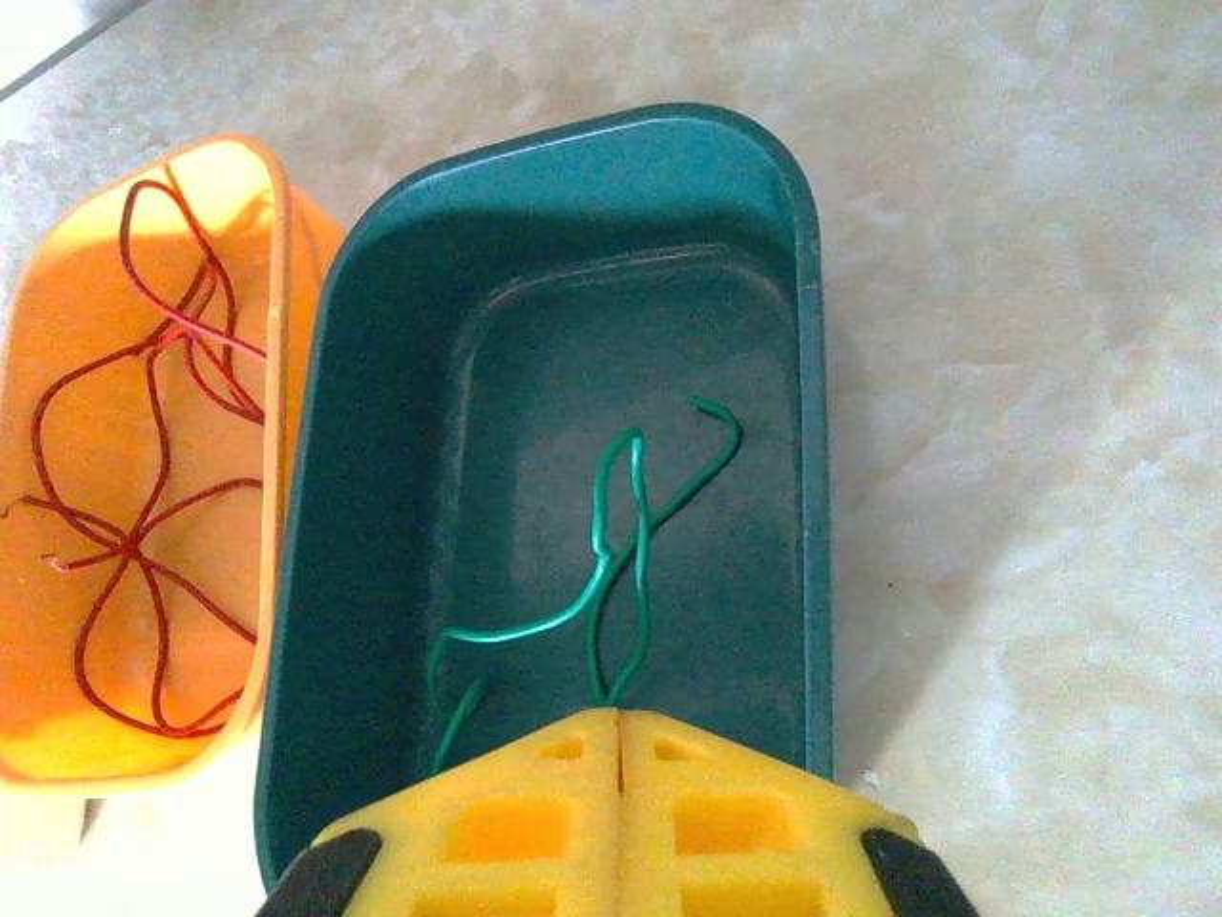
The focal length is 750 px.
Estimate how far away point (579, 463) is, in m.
0.268
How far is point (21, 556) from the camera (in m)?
0.302
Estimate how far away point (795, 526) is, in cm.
23.2
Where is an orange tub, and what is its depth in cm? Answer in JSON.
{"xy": [79, 310], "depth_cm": 34.5}
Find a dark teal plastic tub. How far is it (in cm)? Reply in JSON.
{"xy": [541, 297], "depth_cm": 29.1}
